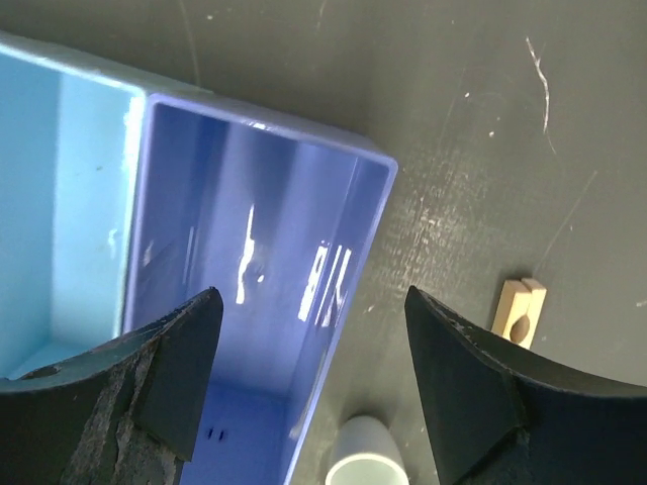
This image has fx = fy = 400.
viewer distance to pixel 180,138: 14.3 cm
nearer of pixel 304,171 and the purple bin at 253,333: Pixel 304,171
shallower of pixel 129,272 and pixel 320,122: Pixel 129,272
